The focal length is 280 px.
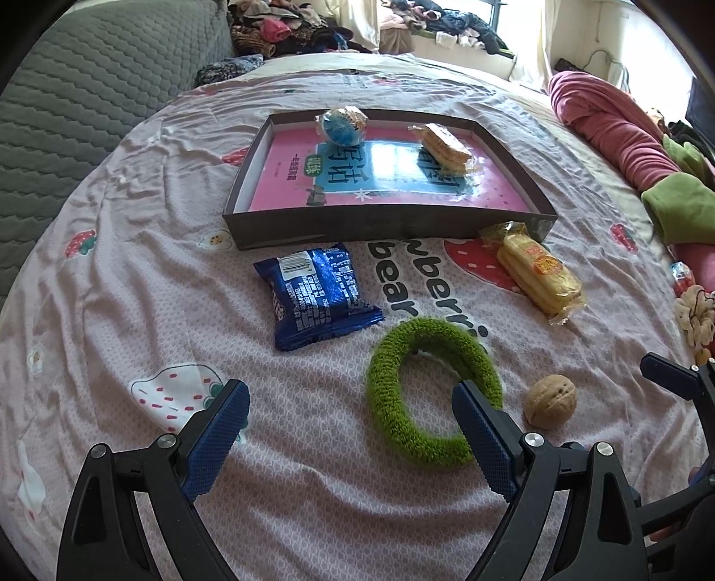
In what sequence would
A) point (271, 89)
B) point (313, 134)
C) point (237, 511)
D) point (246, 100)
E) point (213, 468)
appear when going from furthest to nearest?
point (271, 89) → point (246, 100) → point (313, 134) → point (237, 511) → point (213, 468)

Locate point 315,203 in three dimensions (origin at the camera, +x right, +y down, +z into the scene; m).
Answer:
(-0.034, -0.094, 0.237)

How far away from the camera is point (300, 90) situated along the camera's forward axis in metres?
0.43

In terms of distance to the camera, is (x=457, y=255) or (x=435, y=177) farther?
(x=435, y=177)

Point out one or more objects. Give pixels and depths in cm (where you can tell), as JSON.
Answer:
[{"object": "bed", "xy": [134, 286], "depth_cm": 17.7}, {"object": "ring", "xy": [431, 393]}, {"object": "tray", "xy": [384, 226], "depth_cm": 21.0}]

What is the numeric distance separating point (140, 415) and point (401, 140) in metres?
0.40

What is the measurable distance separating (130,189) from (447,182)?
0.42 m

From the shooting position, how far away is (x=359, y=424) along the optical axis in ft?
0.44

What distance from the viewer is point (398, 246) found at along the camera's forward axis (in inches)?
8.41

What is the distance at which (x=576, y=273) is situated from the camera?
0.659 ft

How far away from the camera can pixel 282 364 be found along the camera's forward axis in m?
0.15

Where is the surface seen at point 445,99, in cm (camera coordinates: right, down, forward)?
(18.7, -41.7, 41.9)

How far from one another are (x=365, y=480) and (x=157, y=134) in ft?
2.07

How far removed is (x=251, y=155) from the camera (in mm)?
249

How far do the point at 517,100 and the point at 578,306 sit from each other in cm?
95.4

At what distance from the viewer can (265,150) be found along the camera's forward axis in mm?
283

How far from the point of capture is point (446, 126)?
1.081 feet

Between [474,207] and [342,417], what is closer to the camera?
[342,417]
